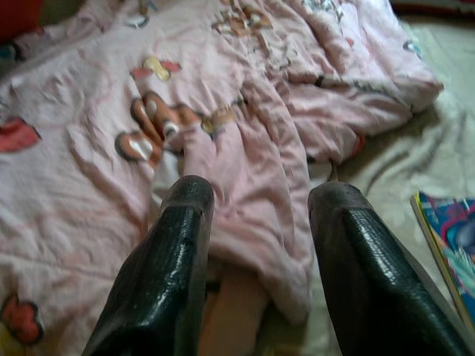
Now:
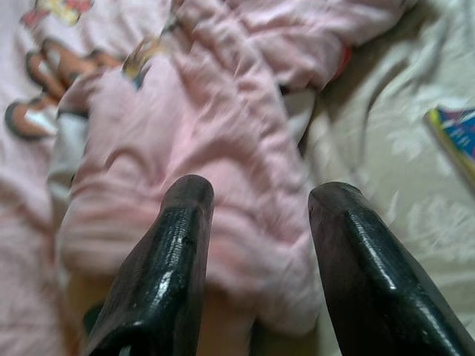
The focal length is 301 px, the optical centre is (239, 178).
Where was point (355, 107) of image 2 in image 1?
[361, 180]
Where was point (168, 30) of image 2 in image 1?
[237, 103]
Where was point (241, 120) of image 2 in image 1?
[281, 178]
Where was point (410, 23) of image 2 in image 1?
[416, 123]
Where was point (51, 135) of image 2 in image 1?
[145, 159]
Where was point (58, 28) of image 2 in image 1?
[156, 83]
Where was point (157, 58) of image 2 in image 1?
[230, 125]
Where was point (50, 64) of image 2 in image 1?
[148, 110]
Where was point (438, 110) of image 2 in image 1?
[419, 193]
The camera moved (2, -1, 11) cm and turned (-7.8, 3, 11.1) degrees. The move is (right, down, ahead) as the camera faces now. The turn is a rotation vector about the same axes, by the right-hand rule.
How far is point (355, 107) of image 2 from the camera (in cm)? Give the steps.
In image 1: (361, 180)
Lens distortion: small
With the camera's turn undone = (361, 180) rotated by (7.8, -3, -11.1) degrees = (339, 117)
Parallax in x = 339 - 355 = -16 px
Pixels from centre = 339 - 239 = 100 px
Depth = (focal length × move right - pixels from centre × move ahead) / parallax = (301 × 2 - 100 × 11) / (-16) = (602 - 1100) / (-16) = -498 / (-16) = 31.1 cm
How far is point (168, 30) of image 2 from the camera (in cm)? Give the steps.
In image 1: (237, 103)
Lens distortion: small
With the camera's turn undone = (237, 103) rotated by (7.8, -3, -11.1) degrees = (202, 61)
Parallax in x = 202 - 168 = 34 px
Pixels from centre = 202 - 239 = -37 px
Depth = (focal length × move right - pixels from centre × move ahead) / parallax = (301 × 2 - (-37) × 11) / 34 = (602 - (-407)) / 34 = 1009 / 34 = 29.7 cm
